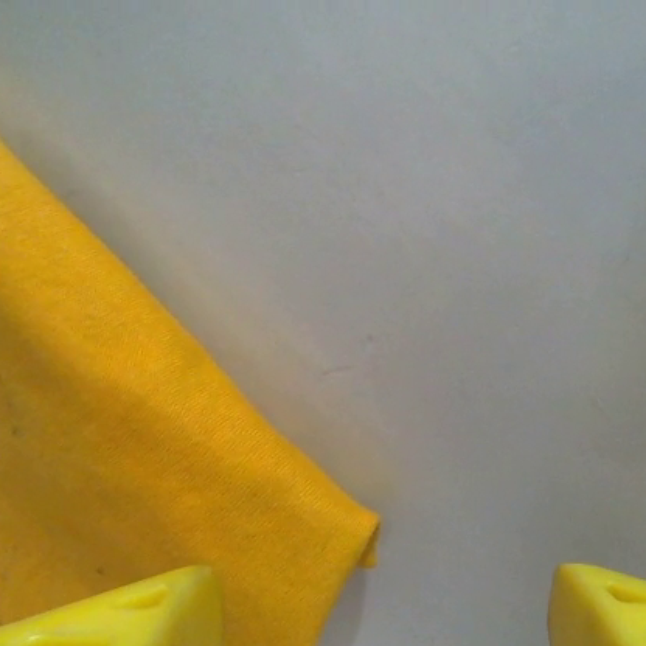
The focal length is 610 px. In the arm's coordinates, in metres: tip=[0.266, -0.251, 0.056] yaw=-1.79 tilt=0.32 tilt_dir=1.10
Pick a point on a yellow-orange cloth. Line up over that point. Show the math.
Yellow-orange cloth: at (69, 451)
Going straight down, the gripper lands at: (439, 478)
Gap right in the image ≈ -0.074 m
Gap up in the image ≈ 0.006 m
Image right, in the arm's axes = (cos(yaw), sin(yaw)) = (cos(-1.79), sin(-1.79)) = (-0.217, -0.976)
Image up, in the arm's axes = (-sin(yaw), cos(yaw)) = (0.976, -0.217)
Move = gap right × image right + gap up × image up = -0.074 × (-0.217, -0.976) + 0.006 × (0.976, -0.217) = (0.022, 0.071) m
New position = tip + move = (0.266, -0.251) + (0.022, 0.071) = (0.288, -0.180) m
Distance to move = √(0.022² + 0.071²) = 0.074 m
Lined up before the move (within 0.02 m)? 0.074 ≥ 0.02, so no
